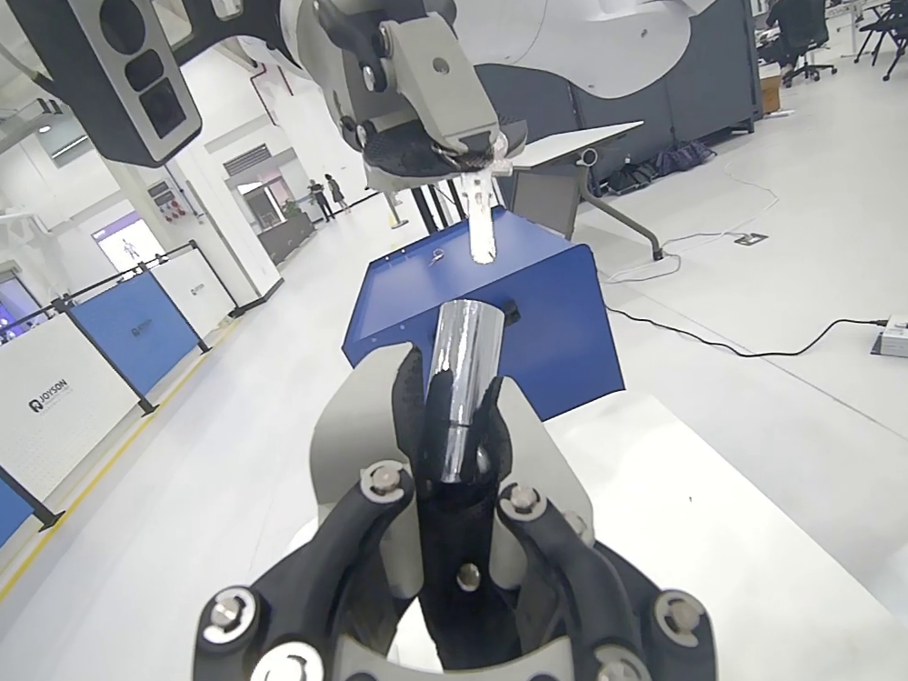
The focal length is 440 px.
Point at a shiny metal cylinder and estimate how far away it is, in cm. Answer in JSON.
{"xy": [465, 360], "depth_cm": 11.6}
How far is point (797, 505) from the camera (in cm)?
104.9
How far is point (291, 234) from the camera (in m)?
7.130
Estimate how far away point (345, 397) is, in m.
0.101
